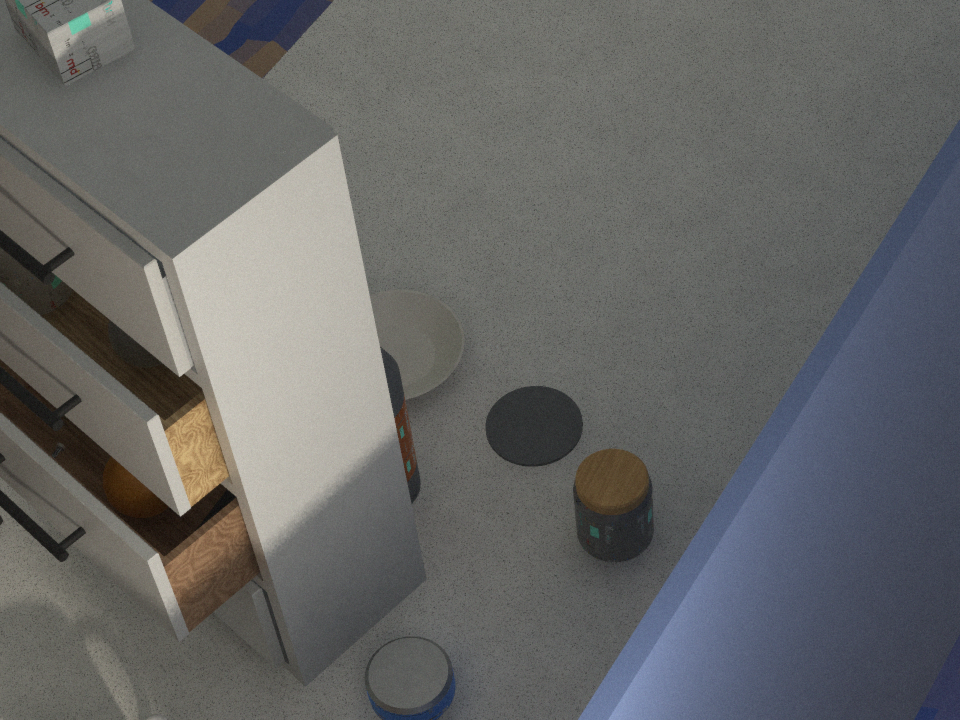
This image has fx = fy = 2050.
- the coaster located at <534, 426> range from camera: 2.17 meters
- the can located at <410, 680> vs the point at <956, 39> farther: the point at <956, 39>
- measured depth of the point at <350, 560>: 1.93 meters
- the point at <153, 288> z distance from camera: 1.55 meters
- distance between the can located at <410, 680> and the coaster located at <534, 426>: 0.34 meters
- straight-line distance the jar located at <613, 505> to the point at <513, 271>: 0.41 meters
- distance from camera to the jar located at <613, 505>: 1.98 meters
